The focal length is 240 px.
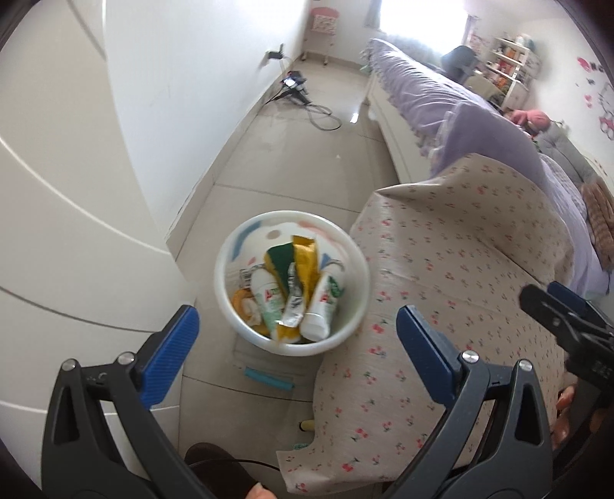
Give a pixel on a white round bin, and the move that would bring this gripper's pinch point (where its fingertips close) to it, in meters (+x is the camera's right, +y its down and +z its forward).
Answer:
(357,269), offset (0.079, 0.002, 0.171)

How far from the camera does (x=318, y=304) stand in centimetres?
26.7

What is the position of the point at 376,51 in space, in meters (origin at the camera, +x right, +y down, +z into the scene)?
(0.491, -1.174, 1.042)

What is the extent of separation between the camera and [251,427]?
15.00 inches

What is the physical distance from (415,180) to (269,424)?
82.8 cm

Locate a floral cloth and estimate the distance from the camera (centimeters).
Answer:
[453, 276], 29.3 centimeters

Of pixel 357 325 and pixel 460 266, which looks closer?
pixel 357 325

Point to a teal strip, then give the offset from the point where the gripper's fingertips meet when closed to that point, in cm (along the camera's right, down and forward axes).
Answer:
(269,378), offset (-4.7, 19.6, 21.7)

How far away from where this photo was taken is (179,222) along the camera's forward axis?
56.5 cm

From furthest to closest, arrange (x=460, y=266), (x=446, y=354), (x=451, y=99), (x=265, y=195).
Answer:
1. (x=265, y=195)
2. (x=451, y=99)
3. (x=460, y=266)
4. (x=446, y=354)

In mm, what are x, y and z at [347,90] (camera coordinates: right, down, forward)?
(414, -1231, 1616)

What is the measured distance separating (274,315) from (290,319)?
42mm

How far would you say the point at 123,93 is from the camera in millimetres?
237

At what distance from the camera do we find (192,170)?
583mm

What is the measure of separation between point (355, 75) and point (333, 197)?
2126 mm

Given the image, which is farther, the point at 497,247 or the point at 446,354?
the point at 497,247

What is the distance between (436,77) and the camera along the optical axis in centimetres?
75.2

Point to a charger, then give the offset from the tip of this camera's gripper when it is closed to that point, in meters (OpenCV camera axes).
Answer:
[296,85], offset (-0.006, -0.972, 1.063)

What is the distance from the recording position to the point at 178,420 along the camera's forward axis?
353mm

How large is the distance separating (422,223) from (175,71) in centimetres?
55.3

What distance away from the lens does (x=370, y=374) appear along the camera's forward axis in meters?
0.204
